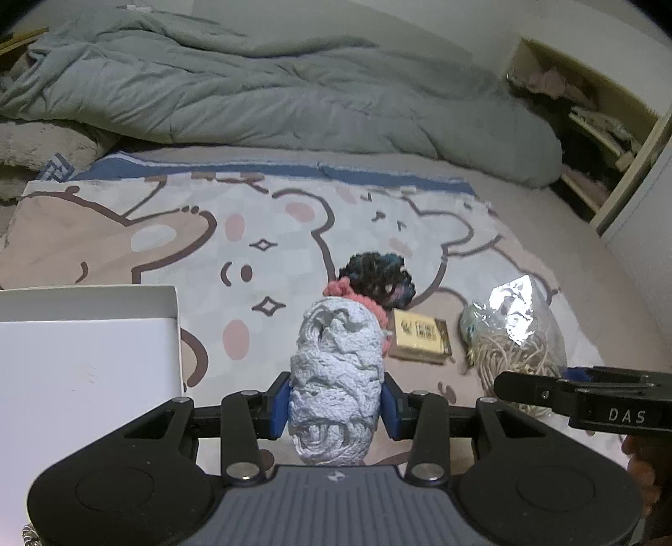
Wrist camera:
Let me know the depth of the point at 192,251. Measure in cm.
36.1
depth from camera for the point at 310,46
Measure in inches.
28.4
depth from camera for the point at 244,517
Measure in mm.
46
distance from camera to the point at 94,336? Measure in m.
0.254
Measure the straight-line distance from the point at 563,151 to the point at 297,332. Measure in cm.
140.3
